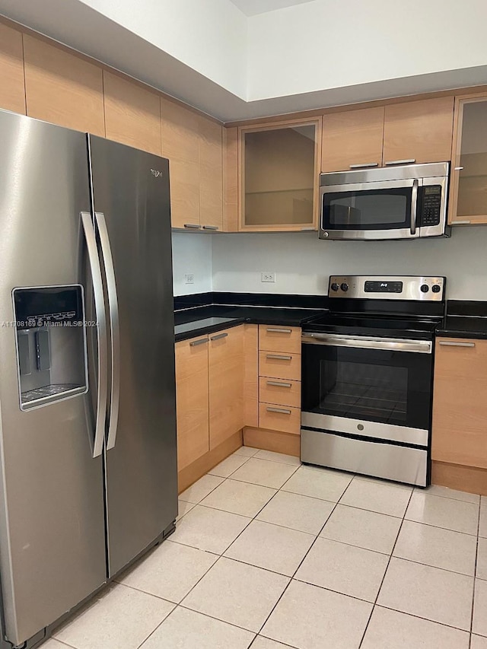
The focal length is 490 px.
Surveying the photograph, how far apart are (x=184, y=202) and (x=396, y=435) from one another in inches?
71.4

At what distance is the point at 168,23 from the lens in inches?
86.9

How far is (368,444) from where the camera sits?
284 cm

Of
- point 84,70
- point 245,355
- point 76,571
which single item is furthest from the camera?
point 245,355

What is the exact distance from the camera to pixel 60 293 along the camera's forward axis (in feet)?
5.28

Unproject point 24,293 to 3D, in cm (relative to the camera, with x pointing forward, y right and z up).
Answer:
(151, -67, 9)

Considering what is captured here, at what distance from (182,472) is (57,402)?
1214 millimetres

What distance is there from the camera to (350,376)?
2861mm

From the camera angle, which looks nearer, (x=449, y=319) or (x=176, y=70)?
(x=176, y=70)

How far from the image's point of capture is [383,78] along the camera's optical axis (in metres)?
2.55

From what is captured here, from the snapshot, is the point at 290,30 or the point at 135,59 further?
the point at 290,30

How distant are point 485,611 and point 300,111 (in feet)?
9.03

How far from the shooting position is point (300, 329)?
2969 millimetres

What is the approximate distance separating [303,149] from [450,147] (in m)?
0.88

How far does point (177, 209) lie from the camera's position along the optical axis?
286cm

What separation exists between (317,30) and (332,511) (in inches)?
99.9

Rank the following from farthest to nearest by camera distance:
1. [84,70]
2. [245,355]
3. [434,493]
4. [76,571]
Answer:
1. [245,355]
2. [434,493]
3. [84,70]
4. [76,571]

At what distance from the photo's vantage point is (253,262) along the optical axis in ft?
12.1

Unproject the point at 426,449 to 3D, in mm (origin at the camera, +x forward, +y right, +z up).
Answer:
(2699, 998, -681)

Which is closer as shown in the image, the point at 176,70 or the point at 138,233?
the point at 138,233

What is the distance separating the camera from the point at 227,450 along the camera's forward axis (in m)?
3.16

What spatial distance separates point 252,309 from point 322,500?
1507 mm

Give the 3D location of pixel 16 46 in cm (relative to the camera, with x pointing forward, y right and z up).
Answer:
(185, -85, 104)
